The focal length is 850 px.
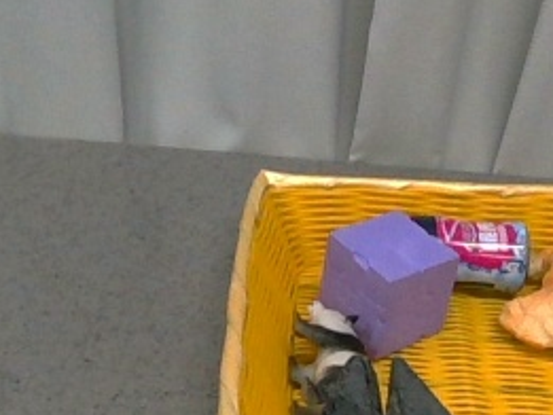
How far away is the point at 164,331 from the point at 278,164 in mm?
244

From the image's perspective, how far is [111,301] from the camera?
561 millimetres

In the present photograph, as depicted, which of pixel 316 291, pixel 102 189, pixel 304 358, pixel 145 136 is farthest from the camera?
pixel 145 136

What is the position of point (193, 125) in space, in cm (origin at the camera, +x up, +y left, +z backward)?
(7.1, 7.2, -74.5)

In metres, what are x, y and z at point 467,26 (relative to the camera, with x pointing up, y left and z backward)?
(0.146, -0.154, -0.684)

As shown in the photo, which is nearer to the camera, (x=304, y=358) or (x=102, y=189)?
(x=304, y=358)

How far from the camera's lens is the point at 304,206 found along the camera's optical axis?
0.590 meters

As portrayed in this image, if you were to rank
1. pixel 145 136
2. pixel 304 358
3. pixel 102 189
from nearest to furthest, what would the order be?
pixel 304 358 < pixel 102 189 < pixel 145 136

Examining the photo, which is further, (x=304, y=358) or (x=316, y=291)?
(x=316, y=291)

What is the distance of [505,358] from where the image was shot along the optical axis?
20.52 inches

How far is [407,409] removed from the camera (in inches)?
3.39

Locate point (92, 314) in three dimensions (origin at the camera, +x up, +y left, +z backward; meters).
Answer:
(-0.070, 0.119, -0.547)

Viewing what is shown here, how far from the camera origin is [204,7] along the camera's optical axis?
0.688 m

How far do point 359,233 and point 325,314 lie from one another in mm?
55

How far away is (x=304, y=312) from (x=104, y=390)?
13.6 cm

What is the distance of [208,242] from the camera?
62.8 cm

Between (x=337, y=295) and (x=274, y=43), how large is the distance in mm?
258

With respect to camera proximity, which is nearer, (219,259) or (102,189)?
(219,259)

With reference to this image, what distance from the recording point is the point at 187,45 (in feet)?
2.323

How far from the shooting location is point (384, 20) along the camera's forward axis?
66.0cm

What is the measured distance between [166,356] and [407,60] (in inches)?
12.57

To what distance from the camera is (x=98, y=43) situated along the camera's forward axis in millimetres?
701

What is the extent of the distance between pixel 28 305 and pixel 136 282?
0.238 feet
